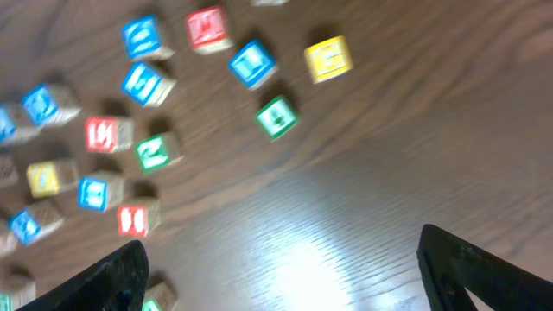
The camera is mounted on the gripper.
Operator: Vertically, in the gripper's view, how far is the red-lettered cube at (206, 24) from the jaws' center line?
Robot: Up 0.073 m
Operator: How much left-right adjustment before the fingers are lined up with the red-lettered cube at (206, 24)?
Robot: Left 0.062 m
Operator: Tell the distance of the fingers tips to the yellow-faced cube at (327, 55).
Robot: ~0.196 m
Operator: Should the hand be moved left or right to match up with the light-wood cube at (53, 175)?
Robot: Left
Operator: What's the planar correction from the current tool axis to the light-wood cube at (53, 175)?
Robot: Left 0.229 m and down 0.068 m
